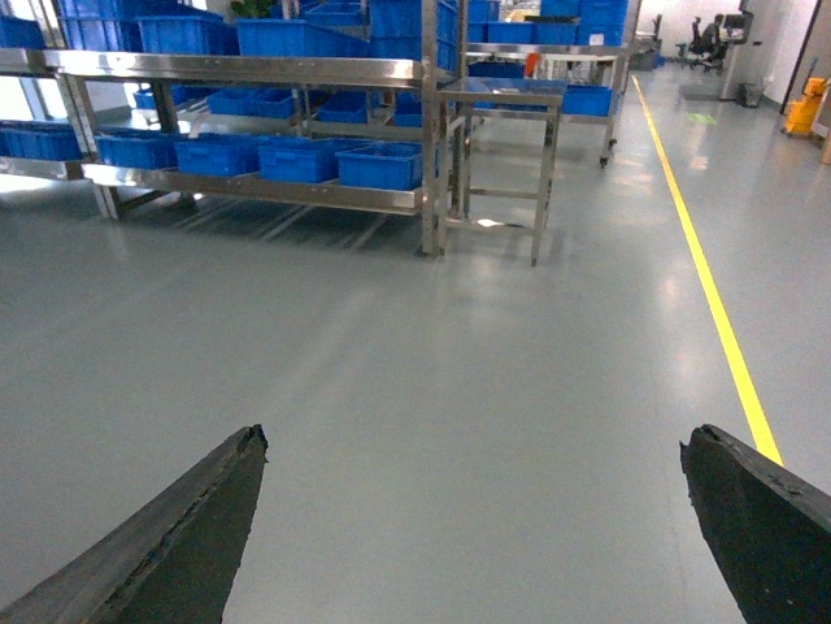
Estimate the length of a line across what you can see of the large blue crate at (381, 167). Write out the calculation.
Physical span ~ 38.6 cm
Edge pixels: (339, 167), (422, 167)
Apparent span = 422 - 339 = 83 px
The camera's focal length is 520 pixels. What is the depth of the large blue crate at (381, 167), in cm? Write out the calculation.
Depth = focal length * physical span / apparent span = 520 * 38.6 / 83 = 241.8 cm
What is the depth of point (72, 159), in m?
2.872
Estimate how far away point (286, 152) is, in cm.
248.6
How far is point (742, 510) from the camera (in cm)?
8.2
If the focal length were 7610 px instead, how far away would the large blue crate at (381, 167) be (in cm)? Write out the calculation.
Depth = focal length * physical span / apparent span = 7610 * 38.6 / 83 = 3539.1 cm
